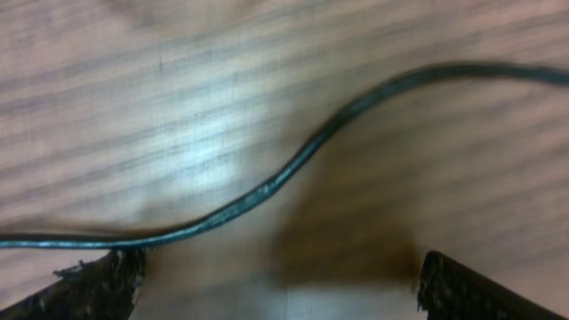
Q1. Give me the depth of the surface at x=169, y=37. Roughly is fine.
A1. 9 cm

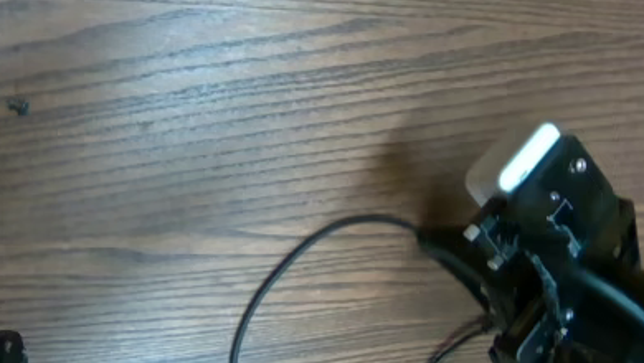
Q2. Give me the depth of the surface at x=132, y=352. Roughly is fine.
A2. 29 cm

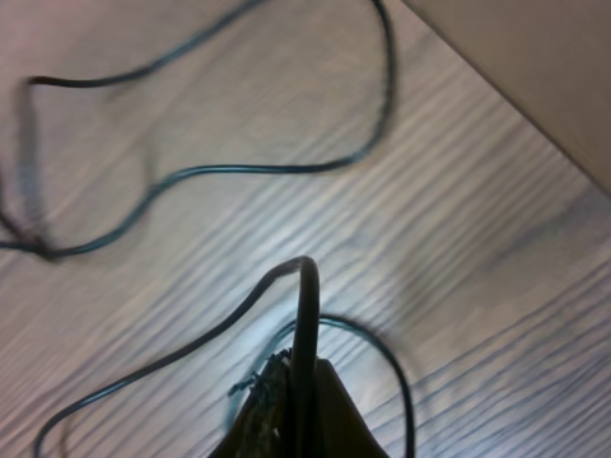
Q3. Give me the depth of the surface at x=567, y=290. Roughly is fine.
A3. 22 cm

